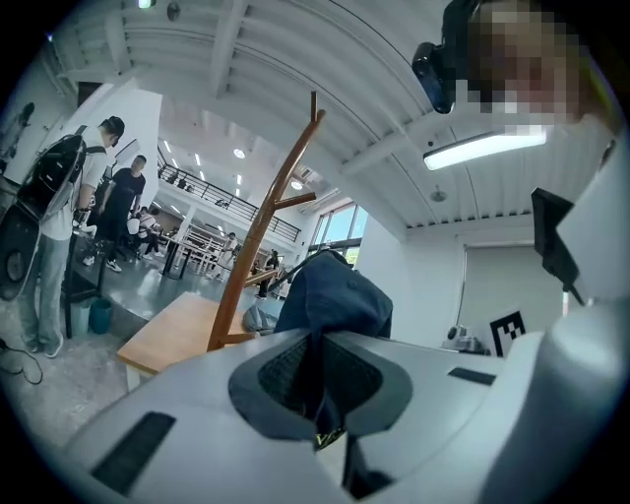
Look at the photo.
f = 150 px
Query: I wonder if the spot at pixel x=448, y=282 is further away from the camera than the spot at pixel x=320, y=220. Write 1 for yes and 0 for no.
Result: 0
Query: What's the camera's distance to the spot at pixel x=375, y=273? Give it in feet.
Result: It's roughly 11 feet from the lens.
Query: What's the depth of the spot at pixel x=413, y=340 in this frame? Give it in feet.
Result: It's roughly 7 feet from the lens.
Query: Give an estimate of the distance between the spot at pixel x=413, y=340 and the spot at pixel x=320, y=220. Give it in feet.
Result: Roughly 19 feet.
Query: depth from camera for the spot at pixel x=384, y=232
Give it in feet.
Result: Looks like 11 feet.
Query: Is the spot at pixel x=449, y=238 less than 12 feet from the camera? Write 1 for yes and 0 for no.
Result: 1
Query: What is the depth value of the spot at pixel x=436, y=247? Give it in feet.
Result: Close to 7 feet.
